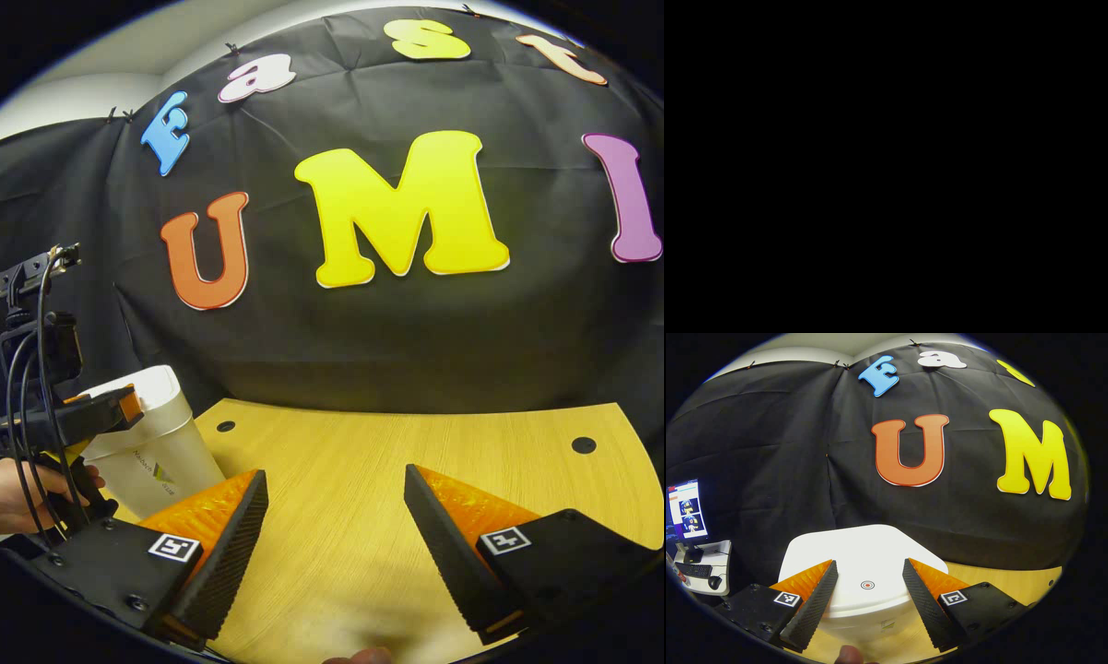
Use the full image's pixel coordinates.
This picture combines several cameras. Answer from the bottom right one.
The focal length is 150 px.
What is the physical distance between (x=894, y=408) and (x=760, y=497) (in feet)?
2.54

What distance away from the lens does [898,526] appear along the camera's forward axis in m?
0.57

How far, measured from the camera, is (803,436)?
23.52 inches

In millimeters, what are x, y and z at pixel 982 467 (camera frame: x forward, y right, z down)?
(368, 289, -105)

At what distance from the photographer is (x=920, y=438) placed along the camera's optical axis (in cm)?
46.5

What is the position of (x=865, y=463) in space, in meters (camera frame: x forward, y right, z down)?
(0.613, -0.090, -0.171)

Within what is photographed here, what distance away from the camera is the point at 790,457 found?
585 millimetres

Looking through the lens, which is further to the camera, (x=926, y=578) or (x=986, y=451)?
(x=986, y=451)

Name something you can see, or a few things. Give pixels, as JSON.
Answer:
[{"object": "bin lid", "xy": [861, 553]}]

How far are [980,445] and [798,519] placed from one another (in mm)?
860

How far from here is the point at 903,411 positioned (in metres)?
0.48

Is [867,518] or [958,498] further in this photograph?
[867,518]

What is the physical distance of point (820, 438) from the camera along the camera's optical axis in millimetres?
656

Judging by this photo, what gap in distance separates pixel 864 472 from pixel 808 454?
1.043 feet

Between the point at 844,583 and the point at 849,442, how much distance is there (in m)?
0.67

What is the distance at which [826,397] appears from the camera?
60.7 cm

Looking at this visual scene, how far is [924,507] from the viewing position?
499 mm

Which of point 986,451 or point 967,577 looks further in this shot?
point 967,577
